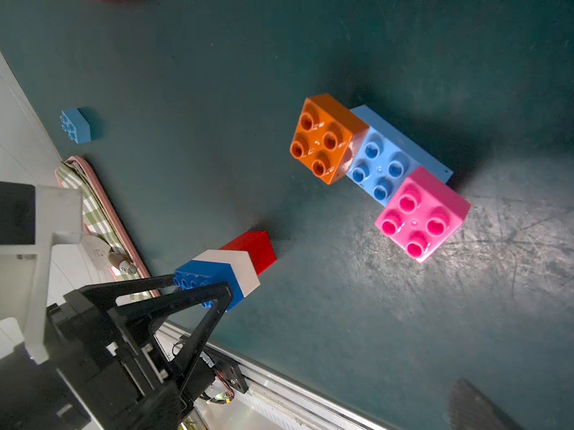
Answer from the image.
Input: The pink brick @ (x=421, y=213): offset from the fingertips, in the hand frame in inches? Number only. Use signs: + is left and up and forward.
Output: -2.2, 1.6, 2.5
